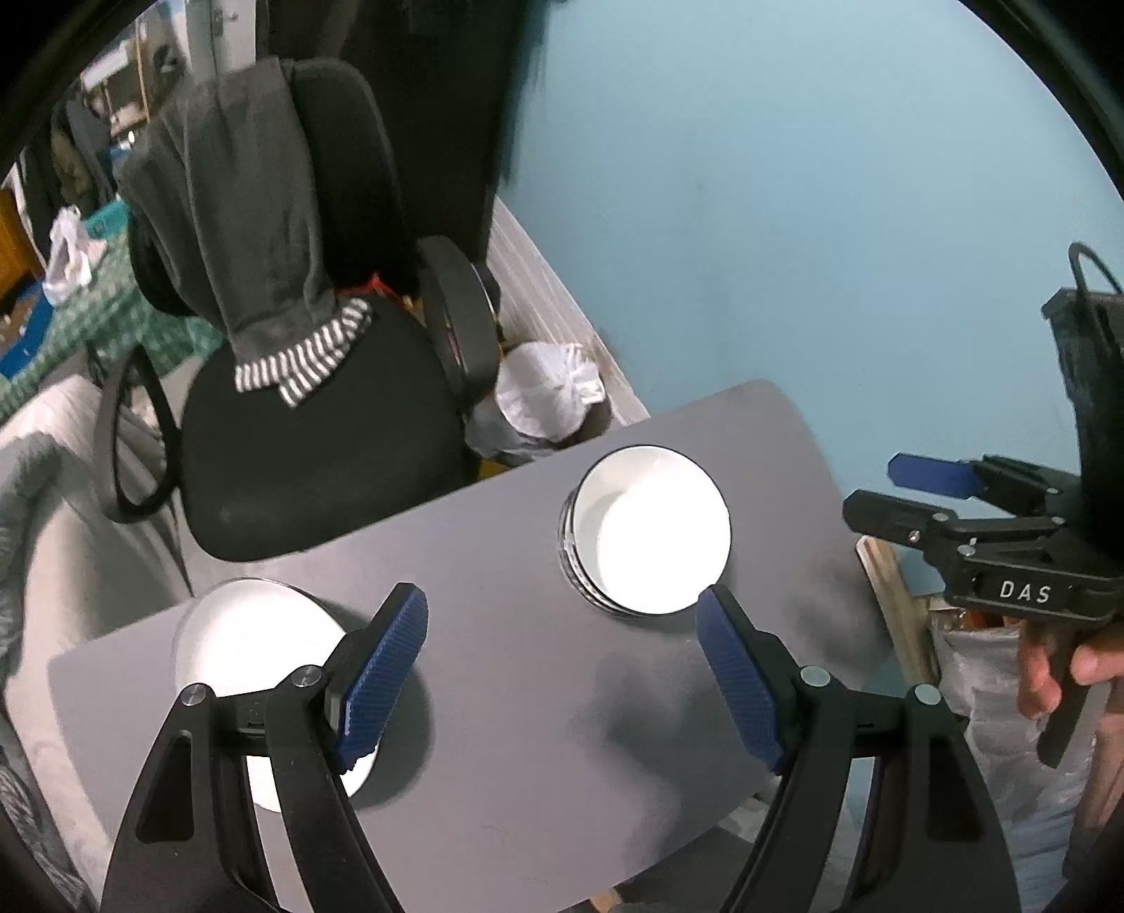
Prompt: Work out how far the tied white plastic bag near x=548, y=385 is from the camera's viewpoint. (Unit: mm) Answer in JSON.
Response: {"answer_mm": 777}

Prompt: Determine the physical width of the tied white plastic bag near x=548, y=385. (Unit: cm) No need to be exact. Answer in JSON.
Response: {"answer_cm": 19}

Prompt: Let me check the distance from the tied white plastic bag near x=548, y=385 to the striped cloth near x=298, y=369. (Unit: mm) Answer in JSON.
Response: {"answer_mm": 434}

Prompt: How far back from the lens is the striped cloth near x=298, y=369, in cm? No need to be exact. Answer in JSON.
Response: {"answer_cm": 56}

